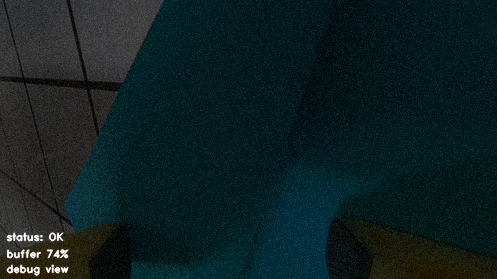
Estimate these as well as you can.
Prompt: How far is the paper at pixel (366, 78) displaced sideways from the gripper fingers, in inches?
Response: right by 1.1 inches

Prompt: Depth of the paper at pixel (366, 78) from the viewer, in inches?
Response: 3.1 inches

